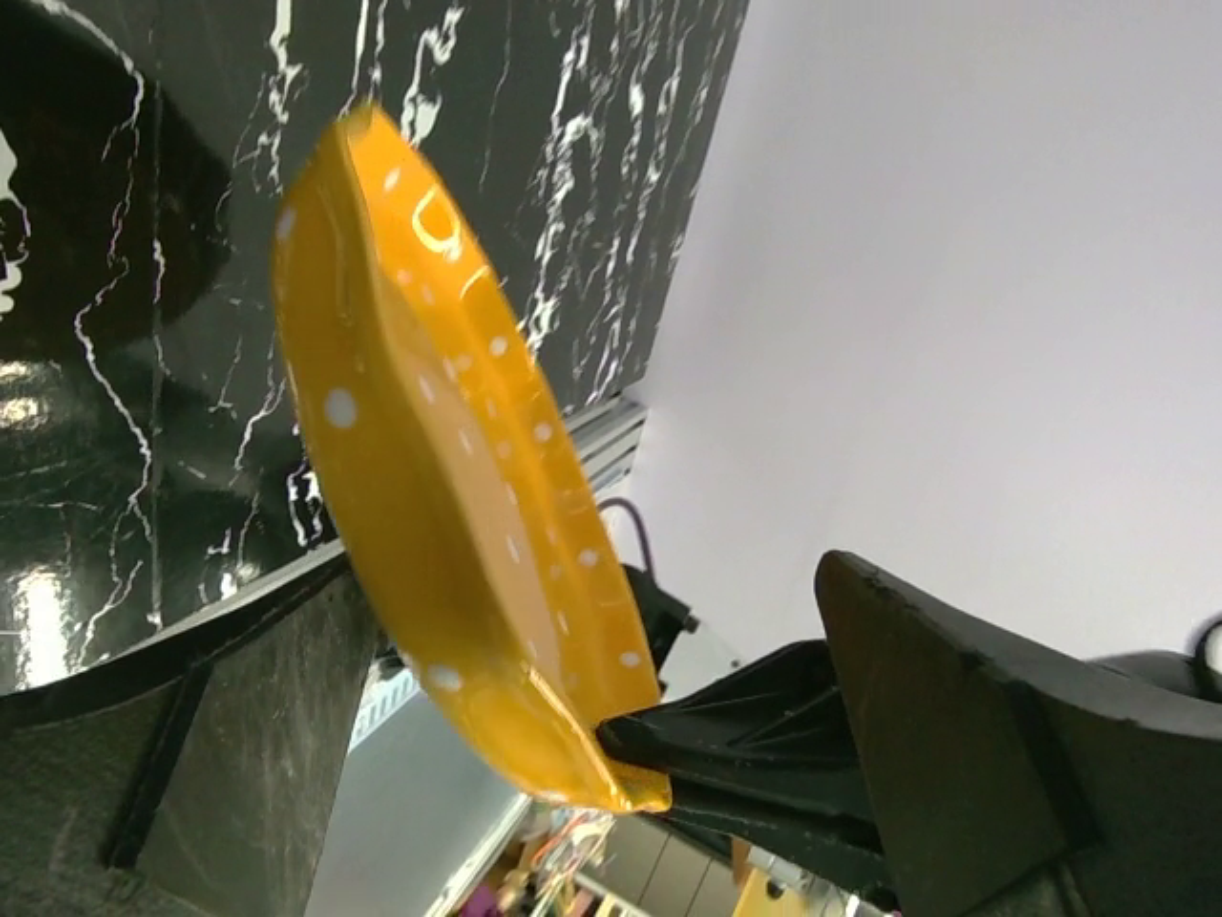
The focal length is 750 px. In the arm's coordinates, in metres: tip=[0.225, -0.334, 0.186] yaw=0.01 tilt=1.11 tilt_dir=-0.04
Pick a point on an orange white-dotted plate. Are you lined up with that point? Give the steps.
Orange white-dotted plate: at (455, 491)
Spot straight below the gripper: (17, 297)
Error right in the image: about -0.014 m (measured parallel to the ground, though from here the point appears right of the landing spot)
Error up in the image: about 0.029 m (measured parallel to the ground, though from here the point appears below the landing spot)
Image right, in the arm's axes = (cos(yaw), sin(yaw)) = (cos(0.01), sin(0.01)) = (1.000, 0.010)
Image up, in the arm's axes = (-sin(yaw), cos(yaw)) = (-0.010, 1.000)
Move = error right * image right + error up * image up = -0.014 * (1.000, 0.010) + 0.029 * (-0.010, 1.000) = (-0.014, 0.029) m
New position = tip + move = (0.225, -0.334) + (-0.014, 0.029) = (0.211, -0.305) m
Length of the move = sqrt((-0.014)^2 + 0.029^2) = 0.032 m
Lined up (within 0.02 m)? 0.032 >= 0.02, so no
